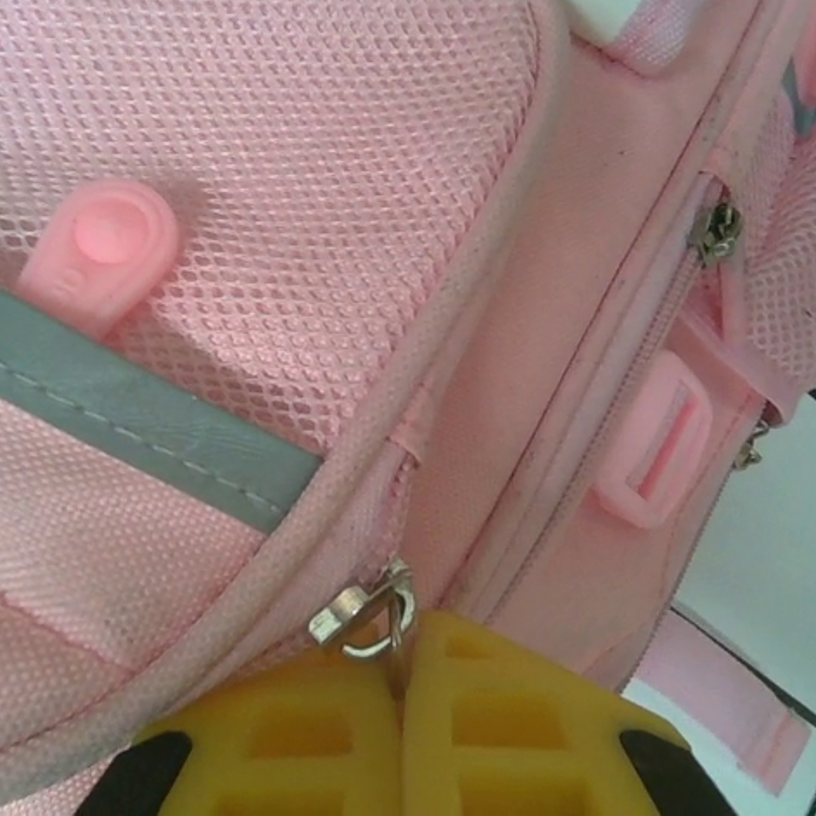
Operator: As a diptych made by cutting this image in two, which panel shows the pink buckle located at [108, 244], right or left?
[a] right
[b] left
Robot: b
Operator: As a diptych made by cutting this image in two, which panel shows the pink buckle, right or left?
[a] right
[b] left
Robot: b
